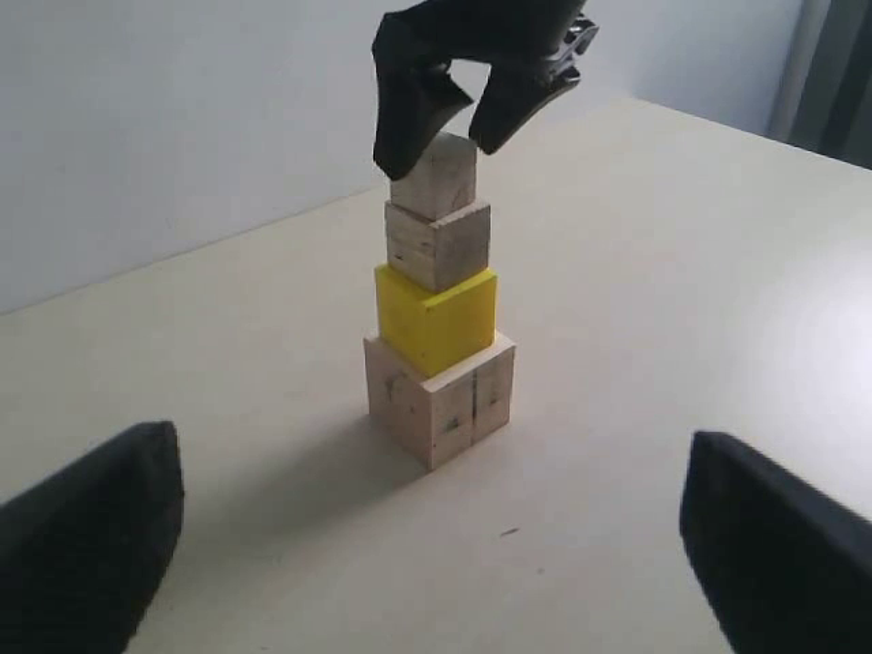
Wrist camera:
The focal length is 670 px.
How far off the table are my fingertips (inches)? 11.3 inches
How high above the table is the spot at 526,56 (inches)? 11.3 inches
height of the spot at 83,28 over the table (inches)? 9.4 inches
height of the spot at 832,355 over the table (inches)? 0.0 inches
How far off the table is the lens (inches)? 15.1 inches
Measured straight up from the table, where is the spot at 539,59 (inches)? 11.2 inches
